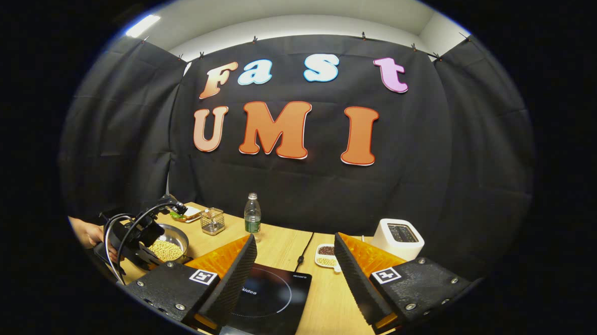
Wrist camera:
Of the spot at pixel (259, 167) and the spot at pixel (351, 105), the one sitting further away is the spot at pixel (259, 167).
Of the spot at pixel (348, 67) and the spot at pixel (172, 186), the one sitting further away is the spot at pixel (172, 186).
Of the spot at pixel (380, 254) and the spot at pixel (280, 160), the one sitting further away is the spot at pixel (280, 160).
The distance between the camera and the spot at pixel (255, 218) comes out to 573 mm.
